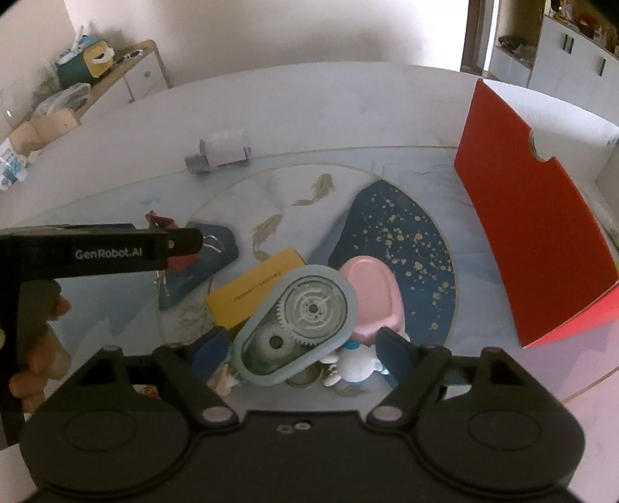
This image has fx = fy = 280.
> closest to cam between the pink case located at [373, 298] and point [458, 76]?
the pink case located at [373, 298]
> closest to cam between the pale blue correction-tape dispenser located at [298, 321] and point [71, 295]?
the pale blue correction-tape dispenser located at [298, 321]
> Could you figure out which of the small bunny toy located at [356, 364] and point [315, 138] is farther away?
point [315, 138]
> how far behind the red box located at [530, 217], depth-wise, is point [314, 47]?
around 0.729 m
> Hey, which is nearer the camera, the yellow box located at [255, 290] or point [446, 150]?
the yellow box located at [255, 290]
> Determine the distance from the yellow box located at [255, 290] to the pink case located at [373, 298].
around 0.073 m
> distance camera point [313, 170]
around 0.272 m
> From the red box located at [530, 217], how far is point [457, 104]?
around 0.286 m
